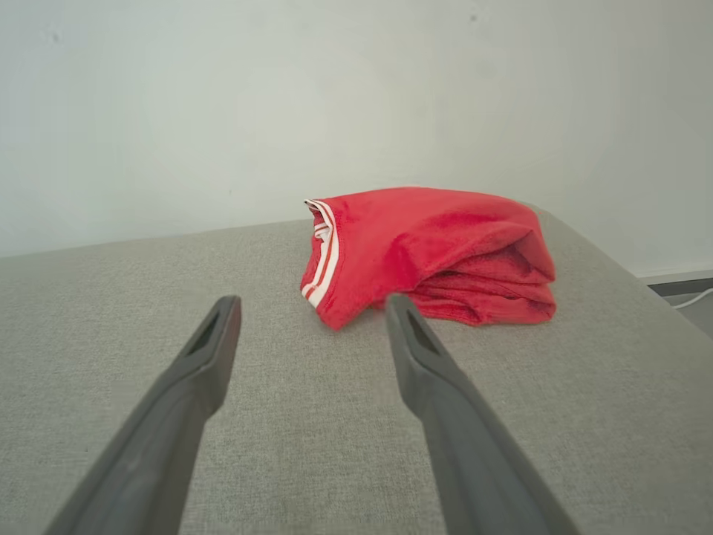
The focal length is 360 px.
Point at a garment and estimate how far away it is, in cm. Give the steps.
Pixel: (445, 246)
Endpoints: (310, 260), (548, 252)
Size in the image = sqrt((548 - 310)^2 + (260 - 252)^2) = 238 px
Actual size ≈ 19.1 cm
Distance from the camera = focal length * actual size / size in the image = 360 * 19.1 / 238 = 28.9 cm
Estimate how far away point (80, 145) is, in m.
0.545
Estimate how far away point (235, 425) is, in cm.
22.3
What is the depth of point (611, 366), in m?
0.244
